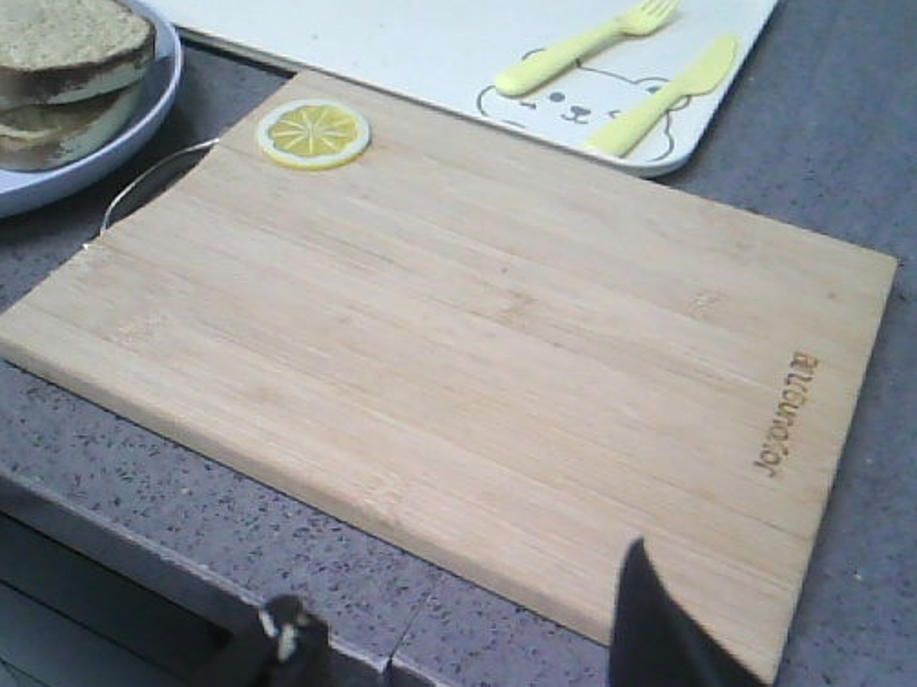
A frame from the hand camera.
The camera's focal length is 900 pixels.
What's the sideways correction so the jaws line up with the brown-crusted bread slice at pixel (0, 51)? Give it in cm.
21.7 centimetres left
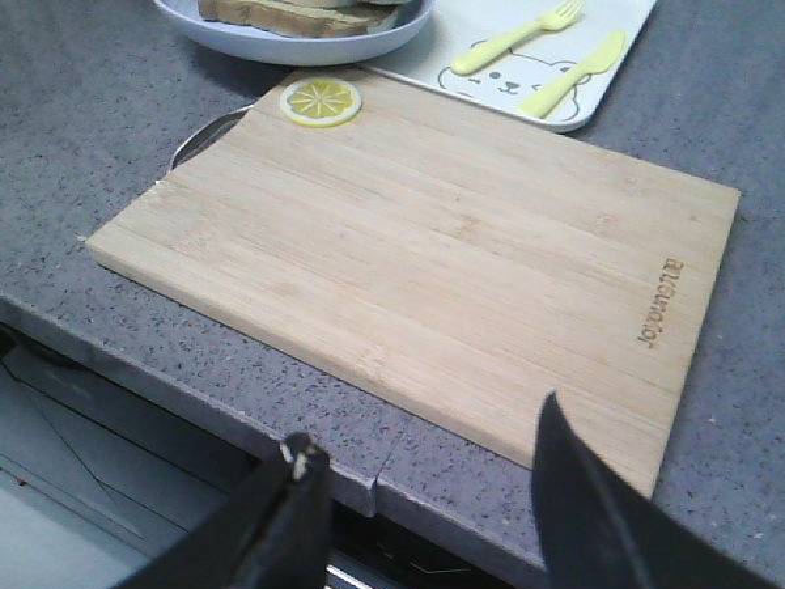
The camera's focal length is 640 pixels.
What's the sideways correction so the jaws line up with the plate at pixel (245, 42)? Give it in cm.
12.5 centimetres left
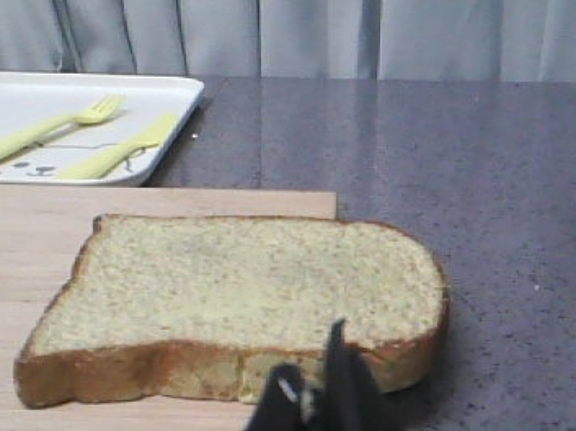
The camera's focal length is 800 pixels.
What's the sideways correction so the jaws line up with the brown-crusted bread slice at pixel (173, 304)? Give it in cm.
5.0 centimetres left
